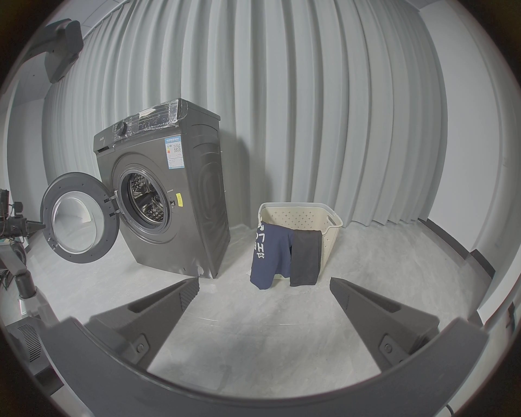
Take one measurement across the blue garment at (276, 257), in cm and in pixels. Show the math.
Actual span ≈ 16.0 cm
Edge pixels: (253, 254), (290, 259)
Apparent span = √((290 - 253)² + (259 - 254)²) = 37 px
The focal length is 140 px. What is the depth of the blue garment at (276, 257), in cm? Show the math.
Distance = focal length × actual span / apparent span = 140 × 16.0 / 37 = 60.5 cm
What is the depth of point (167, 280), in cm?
67.7
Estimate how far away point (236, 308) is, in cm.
56.8
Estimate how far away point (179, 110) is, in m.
0.360
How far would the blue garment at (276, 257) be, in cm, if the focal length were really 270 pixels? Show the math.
Distance = focal length × actual span / apparent span = 270 × 16.0 / 37 = 116.8 cm
